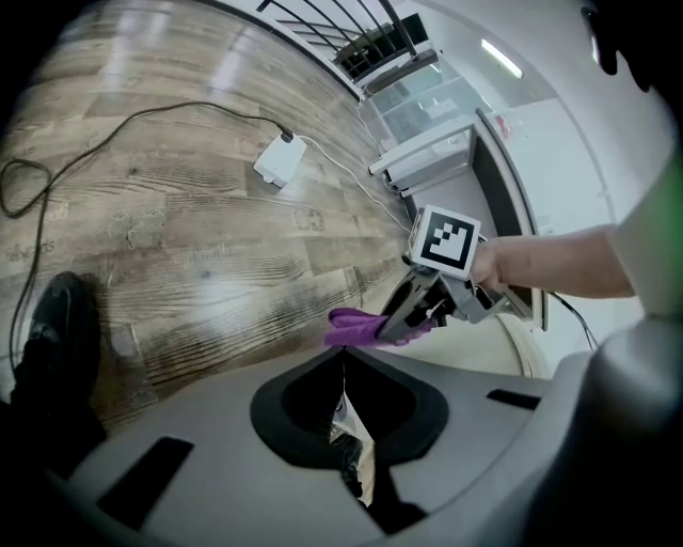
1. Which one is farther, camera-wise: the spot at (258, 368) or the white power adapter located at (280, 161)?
the white power adapter located at (280, 161)
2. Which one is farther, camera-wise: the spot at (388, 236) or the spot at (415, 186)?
the spot at (415, 186)
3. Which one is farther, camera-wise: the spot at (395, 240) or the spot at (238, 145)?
the spot at (395, 240)
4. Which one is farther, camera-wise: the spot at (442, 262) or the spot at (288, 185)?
the spot at (288, 185)
